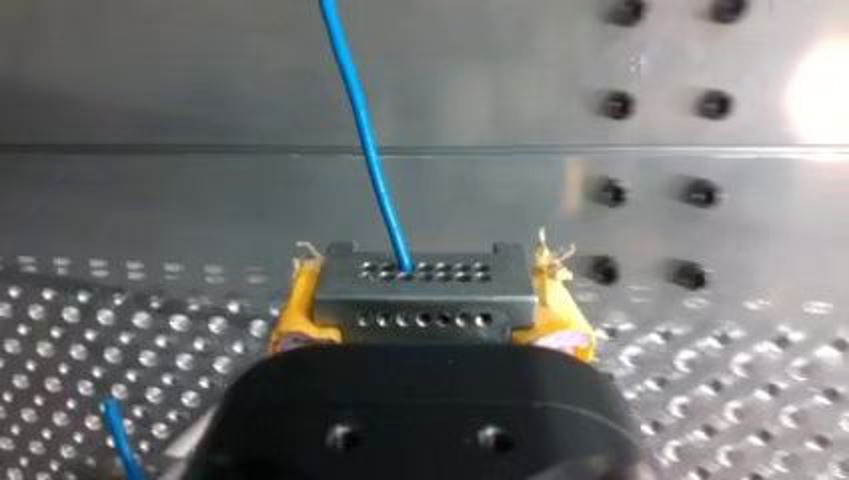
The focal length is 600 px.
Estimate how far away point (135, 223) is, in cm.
26.9
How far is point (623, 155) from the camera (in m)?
0.215
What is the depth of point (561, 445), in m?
0.071
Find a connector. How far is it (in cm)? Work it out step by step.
Position in the image: (421, 287)
Opposite edges: (317, 292), (533, 292)
Size in pixels = 533 - 317 = 216 px
Real size ~ 4.3 cm
Distance from the camera = focal length * real size / size in pixels = 600 * 4.3 / 216 = 11.9 cm
